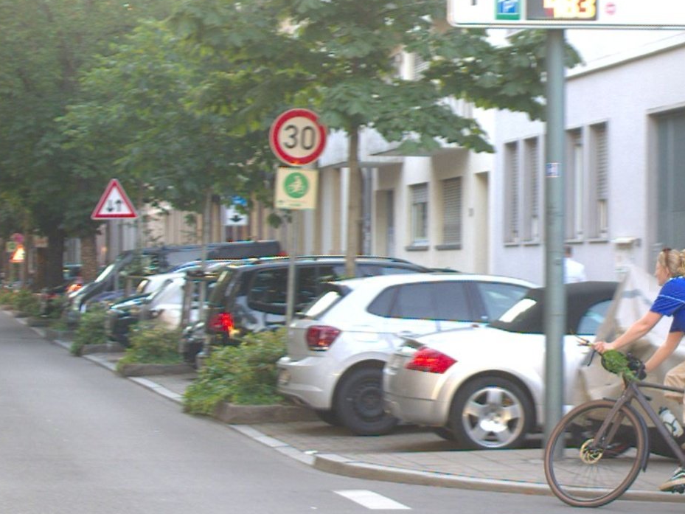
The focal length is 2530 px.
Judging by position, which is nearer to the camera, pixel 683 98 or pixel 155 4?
pixel 683 98

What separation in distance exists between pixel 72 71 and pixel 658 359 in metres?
44.9

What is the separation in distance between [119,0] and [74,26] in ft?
8.78

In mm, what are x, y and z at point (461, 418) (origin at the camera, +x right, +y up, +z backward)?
(940, -1267, -19910)

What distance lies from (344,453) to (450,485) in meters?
3.93

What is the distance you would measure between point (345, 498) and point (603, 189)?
22.6 metres

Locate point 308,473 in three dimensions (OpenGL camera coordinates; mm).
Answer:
(-256, -1629, -19203)

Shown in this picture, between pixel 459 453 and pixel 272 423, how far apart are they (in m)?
3.70

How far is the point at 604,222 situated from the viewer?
38.6m

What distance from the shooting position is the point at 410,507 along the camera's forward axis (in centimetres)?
1571

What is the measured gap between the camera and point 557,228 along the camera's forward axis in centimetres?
4136

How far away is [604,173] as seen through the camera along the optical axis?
38.6 m

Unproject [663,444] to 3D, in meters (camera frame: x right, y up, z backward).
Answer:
(1.95, -1.13, -15.37)

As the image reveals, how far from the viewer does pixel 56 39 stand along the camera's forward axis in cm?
5796

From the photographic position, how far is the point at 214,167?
36.7 meters

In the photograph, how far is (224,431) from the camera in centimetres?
2436

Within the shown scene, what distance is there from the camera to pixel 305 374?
76.6 ft

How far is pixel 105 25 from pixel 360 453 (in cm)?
3792

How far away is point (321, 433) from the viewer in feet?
78.1
